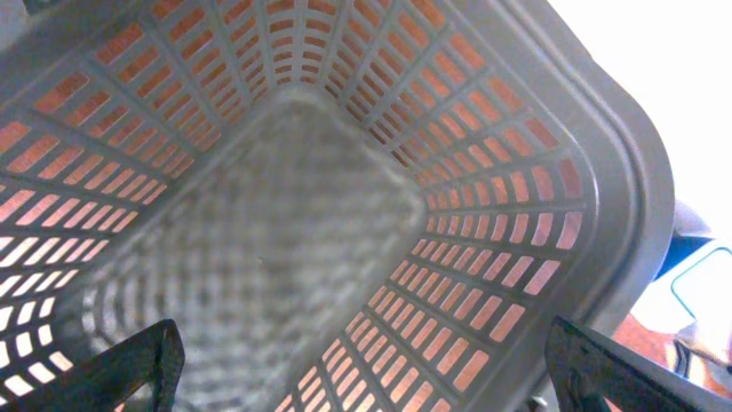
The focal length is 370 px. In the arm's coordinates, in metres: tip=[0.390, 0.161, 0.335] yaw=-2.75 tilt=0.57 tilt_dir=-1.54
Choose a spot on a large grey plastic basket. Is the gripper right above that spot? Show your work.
Large grey plastic basket: pixel (265, 150)
Going straight down, the gripper lands at: (300, 258)
Error right in the image ≈ -0.041 m
Error up in the image ≈ 0.116 m
Image right, in the arm's axes = (cos(yaw), sin(yaw)) = (cos(-2.75), sin(-2.75)) = (-0.924, -0.382)
Image up, in the arm's axes = (-sin(yaw), cos(yaw)) = (0.382, -0.924)
Move = error right · image right + error up · image up = -0.041 · (-0.924, -0.382) + 0.116 · (0.382, -0.924) = (0.082, -0.092) m
Goal = tip + move = (0.390, 0.161) + (0.082, -0.092) = (0.472, 0.069) m
Distance to move = √(0.082² + (-0.092)²) = 0.123 m
Lined up (within 0.02 m)? 0.123 ≥ 0.02, so no
